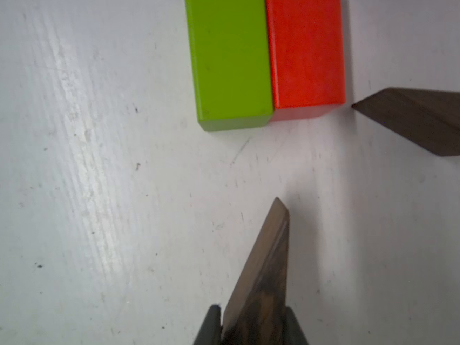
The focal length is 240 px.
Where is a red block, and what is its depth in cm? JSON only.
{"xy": [305, 44], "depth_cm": 9.4}
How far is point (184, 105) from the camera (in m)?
0.118
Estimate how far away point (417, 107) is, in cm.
10.6
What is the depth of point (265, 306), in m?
0.083
